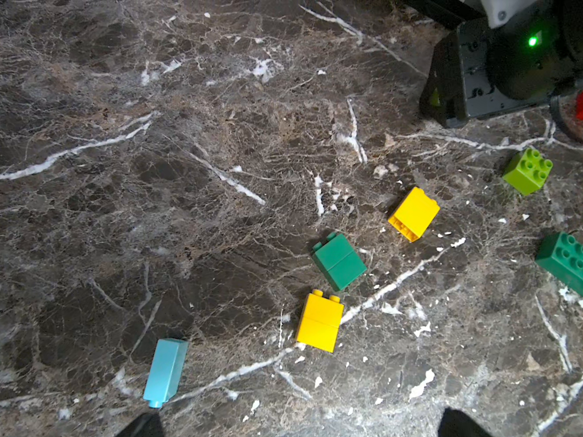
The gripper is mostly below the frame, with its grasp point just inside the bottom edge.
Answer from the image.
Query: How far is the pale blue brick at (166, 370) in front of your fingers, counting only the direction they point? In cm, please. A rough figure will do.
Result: 9 cm
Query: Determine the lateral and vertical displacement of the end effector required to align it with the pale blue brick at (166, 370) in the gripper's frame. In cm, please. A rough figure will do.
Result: left 9 cm, down 7 cm
